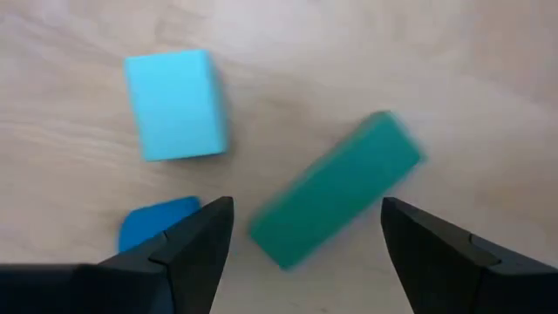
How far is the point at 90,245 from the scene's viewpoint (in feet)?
0.425

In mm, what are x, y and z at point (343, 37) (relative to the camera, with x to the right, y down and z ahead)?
(25, -50, 114)

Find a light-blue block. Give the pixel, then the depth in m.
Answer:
[175, 104], 0.102 m

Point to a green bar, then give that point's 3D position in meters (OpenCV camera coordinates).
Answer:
(336, 188), at (0.022, 0.012, 0.115)

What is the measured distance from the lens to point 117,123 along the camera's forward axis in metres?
0.120

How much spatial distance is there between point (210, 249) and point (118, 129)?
2.93 inches

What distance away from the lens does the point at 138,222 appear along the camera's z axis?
0.122m

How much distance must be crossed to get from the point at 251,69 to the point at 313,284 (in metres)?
0.102

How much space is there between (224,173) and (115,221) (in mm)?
55

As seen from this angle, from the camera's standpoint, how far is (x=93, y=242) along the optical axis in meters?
0.129

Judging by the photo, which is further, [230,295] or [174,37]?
[230,295]

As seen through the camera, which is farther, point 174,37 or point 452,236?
point 174,37

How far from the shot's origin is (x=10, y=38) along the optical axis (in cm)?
11.3

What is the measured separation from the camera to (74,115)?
0.119m

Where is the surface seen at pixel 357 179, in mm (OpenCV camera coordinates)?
(30, 8, 114)

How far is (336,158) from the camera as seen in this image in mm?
112

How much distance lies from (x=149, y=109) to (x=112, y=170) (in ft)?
0.133

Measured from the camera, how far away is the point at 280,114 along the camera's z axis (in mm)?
120
